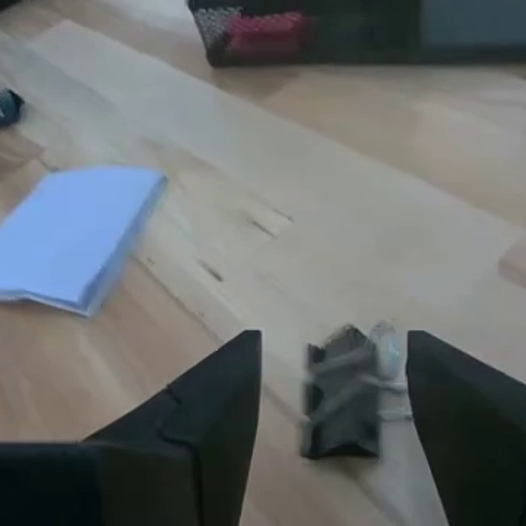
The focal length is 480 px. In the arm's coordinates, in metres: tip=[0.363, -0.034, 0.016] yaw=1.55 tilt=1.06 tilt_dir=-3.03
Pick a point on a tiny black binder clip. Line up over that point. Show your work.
Tiny black binder clip: pixel (339, 393)
Where the gripper would land: (347, 387)
Offset right in the picture ≈ -0.002 m
Offset up in the picture ≈ 0.000 m
Picture right, in the arm's axes = (cos(yaw), sin(yaw)) = (cos(1.55), sin(1.55)) = (0.021, 1.000)
Picture up, in the arm's axes = (-sin(yaw), cos(yaw)) = (-1.000, 0.021)
Move = offset right × picture right + offset up × picture up = -0.002 × (0.021, 1.000) + 0.000 × (-1.000, 0.021) = (0.000, -0.002) m
New position = tip + move = (0.363, -0.034) + (0.000, -0.002) = (0.363, -0.036) m
Length of the move = √(0.000² + (-0.002)²) = 0.002 m
Lined up before moving (within 0.02 m)? 0.002 < 0.02, so yes
